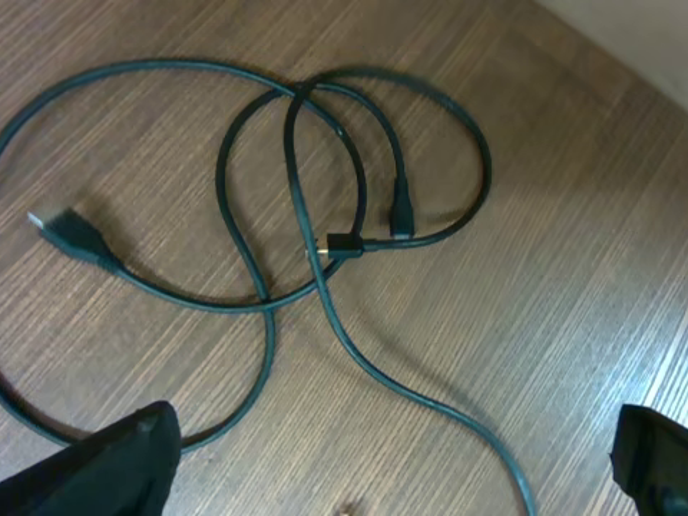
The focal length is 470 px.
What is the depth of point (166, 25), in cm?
30.3
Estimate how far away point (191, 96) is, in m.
0.298
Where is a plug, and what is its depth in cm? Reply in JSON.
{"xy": [66, 228], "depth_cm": 26.6}
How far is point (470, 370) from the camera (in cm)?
30.0
